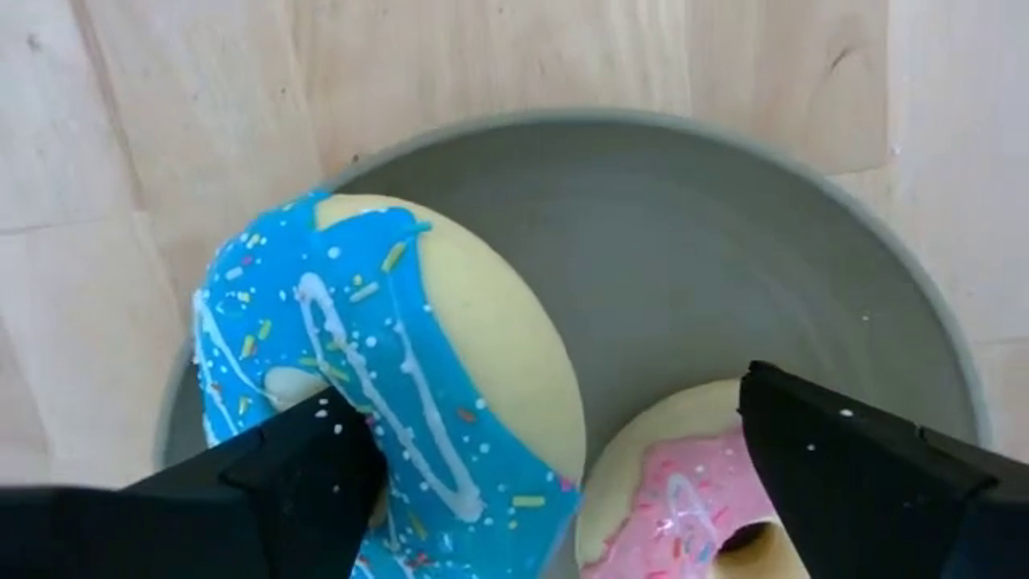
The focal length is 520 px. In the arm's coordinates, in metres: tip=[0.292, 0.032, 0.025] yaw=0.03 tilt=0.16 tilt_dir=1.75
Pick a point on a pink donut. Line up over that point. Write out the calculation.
Pink donut: pixel (684, 491)
Going straight down, the gripper lands at: (566, 379)
Gap right in the image: about 0.030 m
Gap up in the image: about -0.033 m
Image right, in the arm's axes = (cos(yaw), sin(yaw)) = (cos(0.03), sin(0.03)) = (1.000, 0.030)
Image up, in the arm's axes = (-sin(yaw), cos(yaw)) = (-0.030, 1.000)
Move = gap right * image right + gap up * image up = 0.030 * (1.000, 0.030) + (-0.033) * (-0.030, 1.000) = (0.031, -0.032) m
Goal = tip + move = (0.292, 0.032) + (0.031, -0.032) = (0.323, 0.000) m
Distance to move = sqrt(0.031^2 + (-0.032)^2) = 0.045 m
Lined up before moving (within 0.02 m)? 0.045 >= 0.02, so no
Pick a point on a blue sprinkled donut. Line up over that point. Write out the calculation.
Blue sprinkled donut: pixel (402, 370)
Going straight down, the gripper lands at: (566, 379)
Gap right in the image: about -0.028 m
Gap up in the image: about 0.011 m
Image right, in the arm's axes = (cos(yaw), sin(yaw)) = (cos(0.03), sin(0.03)) = (1.000, 0.030)
Image up, in the arm's axes = (-sin(yaw), cos(yaw)) = (-0.030, 1.000)
Move = gap right * image right + gap up * image up = -0.028 * (1.000, 0.030) + 0.011 * (-0.030, 1.000) = (-0.028, 0.010) m
Goal = tip + move = (0.292, 0.032) + (-0.028, 0.010) = (0.264, 0.042) m
Distance to move = sqrt((-0.028)^2 + 0.010^2) = 0.030 m
Lined up before moving (within 0.02 m)? 0.030 >= 0.02, so no
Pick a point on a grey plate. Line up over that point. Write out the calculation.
Grey plate: pixel (676, 209)
Going straight down, the gripper lands at: (566, 379)
Gap right in the image: about 0.028 m
Gap up in the image: about 0.034 m
Image right, in the arm's axes = (cos(yaw), sin(yaw)) = (cos(0.03), sin(0.03)) = (1.000, 0.030)
Image up, in the arm's axes = (-sin(yaw), cos(yaw)) = (-0.030, 1.000)
Move = gap right * image right + gap up * image up = 0.028 * (1.000, 0.030) + 0.034 * (-0.030, 1.000) = (0.027, 0.035) m
Goal = tip + move = (0.292, 0.032) + (0.027, 0.035) = (0.319, 0.067) m
Distance to move = sqrt(0.027^2 + 0.035^2) = 0.044 m
Lined up before moving (within 0.02 m)? 0.044 >= 0.02, so no
